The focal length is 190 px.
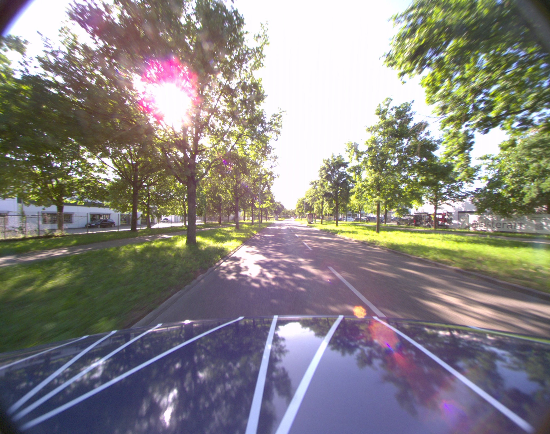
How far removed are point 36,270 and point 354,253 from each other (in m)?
10.9

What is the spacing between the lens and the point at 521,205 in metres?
16.0

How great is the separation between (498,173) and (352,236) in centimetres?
1597

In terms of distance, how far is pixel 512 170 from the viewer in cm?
1676

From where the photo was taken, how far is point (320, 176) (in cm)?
2737

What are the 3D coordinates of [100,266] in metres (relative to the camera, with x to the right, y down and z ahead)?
(-5.62, 1.49, 6.16)

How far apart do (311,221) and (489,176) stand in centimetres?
2794

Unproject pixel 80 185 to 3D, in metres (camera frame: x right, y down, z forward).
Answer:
(-15.11, -2.59, 14.93)

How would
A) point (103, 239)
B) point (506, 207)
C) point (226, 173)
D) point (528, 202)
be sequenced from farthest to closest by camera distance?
point (506, 207)
point (528, 202)
point (103, 239)
point (226, 173)

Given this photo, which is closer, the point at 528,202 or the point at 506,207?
the point at 528,202

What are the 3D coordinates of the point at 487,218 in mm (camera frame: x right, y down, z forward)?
(21705, -36, 19850)

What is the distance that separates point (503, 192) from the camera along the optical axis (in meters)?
16.7

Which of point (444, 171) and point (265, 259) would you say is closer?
point (265, 259)

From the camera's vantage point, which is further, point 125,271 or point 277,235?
point 277,235

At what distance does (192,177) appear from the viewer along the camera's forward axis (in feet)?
31.5

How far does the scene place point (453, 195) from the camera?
2199cm

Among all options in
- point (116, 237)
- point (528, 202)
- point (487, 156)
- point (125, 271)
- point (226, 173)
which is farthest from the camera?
point (487, 156)

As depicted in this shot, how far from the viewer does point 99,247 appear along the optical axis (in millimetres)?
9882

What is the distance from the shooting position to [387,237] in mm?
13464

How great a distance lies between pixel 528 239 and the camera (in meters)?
11.9

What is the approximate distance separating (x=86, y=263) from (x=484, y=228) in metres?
31.2

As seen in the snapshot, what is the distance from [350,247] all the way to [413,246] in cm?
302

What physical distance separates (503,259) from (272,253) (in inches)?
328
